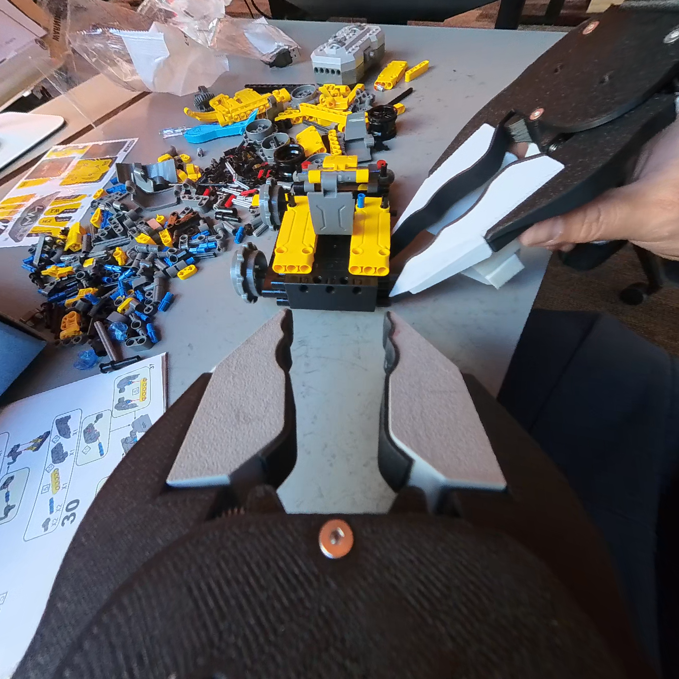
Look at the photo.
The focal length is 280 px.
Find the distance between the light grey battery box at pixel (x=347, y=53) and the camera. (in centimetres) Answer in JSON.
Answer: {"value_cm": 33.3}
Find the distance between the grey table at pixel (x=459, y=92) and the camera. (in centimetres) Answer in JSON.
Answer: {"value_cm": 32.9}
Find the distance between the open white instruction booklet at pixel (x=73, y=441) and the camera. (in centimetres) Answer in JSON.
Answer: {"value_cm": 17.8}
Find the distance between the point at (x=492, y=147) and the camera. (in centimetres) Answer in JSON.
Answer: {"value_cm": 16.0}
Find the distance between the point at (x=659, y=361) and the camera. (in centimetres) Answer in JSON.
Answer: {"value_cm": 24.7}
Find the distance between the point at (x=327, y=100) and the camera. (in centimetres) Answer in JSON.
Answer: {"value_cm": 32.2}
